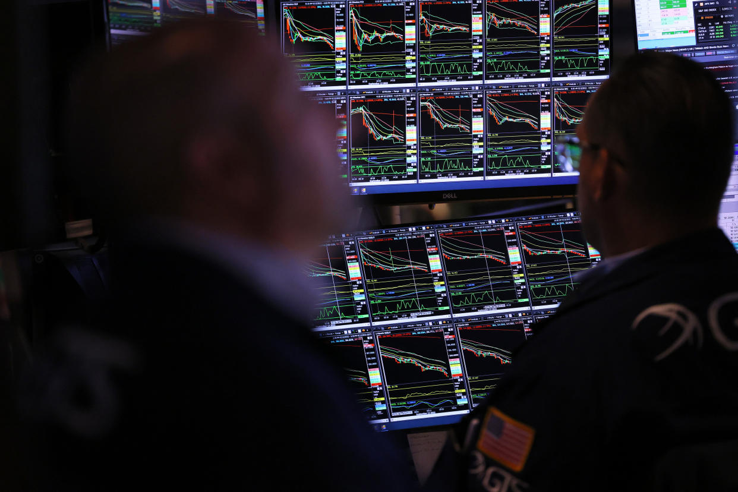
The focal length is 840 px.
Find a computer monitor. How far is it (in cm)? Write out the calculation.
Location: (441, 307)
Edges: (336, 358), (584, 240)
Size in pixels = sqrt((584 - 336)^2 + (358 - 240)^2) = 275 px
Physical size: about 36.0 cm
Depth = focal length * physical size / size in pixels = 840 * 36.0 / 275 = 110.0 cm
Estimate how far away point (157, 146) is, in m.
0.597
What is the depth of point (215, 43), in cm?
61.6
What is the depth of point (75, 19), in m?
1.010
